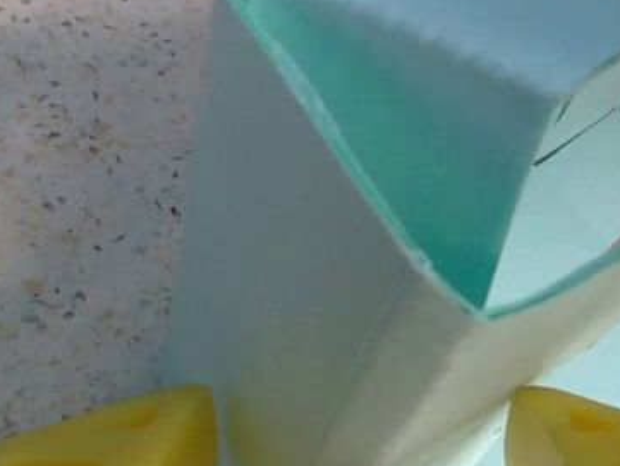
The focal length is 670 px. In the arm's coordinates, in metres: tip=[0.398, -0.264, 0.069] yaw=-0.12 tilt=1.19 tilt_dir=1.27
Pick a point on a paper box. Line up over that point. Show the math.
Paper box: at (390, 74)
Spot straight below the gripper: (359, 422)
Gap right in the image ~ -0.019 m (as if seen from straight overhead; perspective puts the point's pixel right of the landing spot)
Gap up in the image ~ 0.014 m
Image right, in the arm's axes = (cos(yaw), sin(yaw)) = (cos(-0.12), sin(-0.12)) = (0.993, -0.120)
Image up, in the arm's axes = (-sin(yaw), cos(yaw)) = (0.120, 0.993)
Move = gap right * image right + gap up * image up = -0.019 * (0.993, -0.120) + 0.014 * (0.120, 0.993) = (-0.017, 0.016) m
New position = tip + move = (0.398, -0.264) + (-0.017, 0.016) = (0.381, -0.248) m
Distance to move = sqrt((-0.017)**2 + 0.016**2) = 0.023 m
Lined up already (within 0.02 m)? 0.023 >= 0.02, so no
